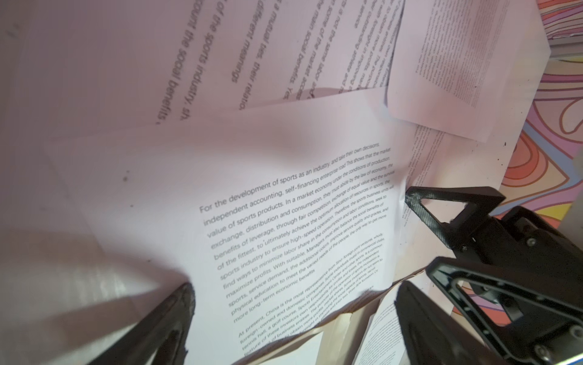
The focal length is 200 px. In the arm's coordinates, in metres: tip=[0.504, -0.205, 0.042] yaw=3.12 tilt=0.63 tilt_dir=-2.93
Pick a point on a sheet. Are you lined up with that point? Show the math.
Sheet: at (253, 200)
Spot straight below the gripper: (260, 260)
Gap right in the image ≈ -0.002 m
Gap up in the image ≈ 0.036 m
Image right, in the arm's axes = (cos(yaw), sin(yaw)) = (cos(3.12), sin(3.12)) = (-1.000, 0.022)
Image up, in the arm's axes = (-sin(yaw), cos(yaw)) = (-0.022, -1.000)
Move = gap right × image right + gap up × image up = -0.002 × (-1.000, 0.022) + 0.036 × (-0.022, -1.000) = (0.001, -0.036) m
Target = tip + move = (0.504, -0.205) + (0.001, -0.036) = (0.505, -0.241) m
Length of the move = √(0.001² + (-0.036)²) = 0.036 m
Lined up (within 0.02 m)? 0.036 ≥ 0.02, so no
